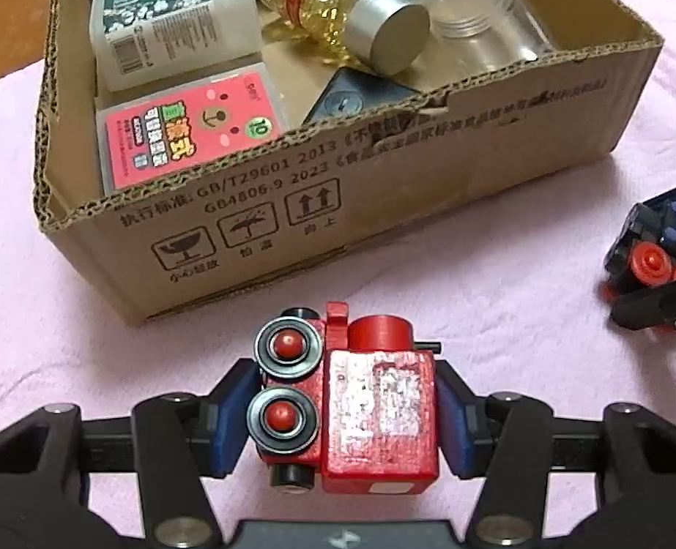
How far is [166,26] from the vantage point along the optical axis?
9.02 inches

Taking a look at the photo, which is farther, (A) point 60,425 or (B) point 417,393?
(B) point 417,393

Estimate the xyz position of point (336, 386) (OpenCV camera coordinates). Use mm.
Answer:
(0, 28, 135)

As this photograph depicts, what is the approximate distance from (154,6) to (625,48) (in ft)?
0.69

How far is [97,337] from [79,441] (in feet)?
0.45

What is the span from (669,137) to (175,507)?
0.996 feet

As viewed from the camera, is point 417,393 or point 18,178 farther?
point 18,178

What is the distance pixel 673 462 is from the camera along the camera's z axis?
0.256 feet

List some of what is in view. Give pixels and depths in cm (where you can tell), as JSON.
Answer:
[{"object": "clear jar", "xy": [479, 0]}, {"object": "open cardboard box", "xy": [351, 183], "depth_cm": 19.0}, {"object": "red toy train", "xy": [351, 410], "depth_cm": 13.2}, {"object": "pink card pack", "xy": [193, 124], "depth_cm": 23.4}, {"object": "capsule bottle", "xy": [343, 7], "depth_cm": 23.3}, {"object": "white bottle", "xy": [175, 22], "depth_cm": 22.9}]

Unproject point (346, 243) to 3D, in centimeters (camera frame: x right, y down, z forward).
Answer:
(0.4, -1.3, 22.4)

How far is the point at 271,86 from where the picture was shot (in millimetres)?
247

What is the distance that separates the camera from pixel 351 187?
192 mm

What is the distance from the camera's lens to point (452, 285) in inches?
8.79

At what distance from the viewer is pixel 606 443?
0.09 m

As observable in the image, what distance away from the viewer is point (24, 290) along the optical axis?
0.741 feet

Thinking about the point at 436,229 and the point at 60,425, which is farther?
the point at 436,229

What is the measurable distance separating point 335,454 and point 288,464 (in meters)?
0.01

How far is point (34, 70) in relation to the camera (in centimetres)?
30.3
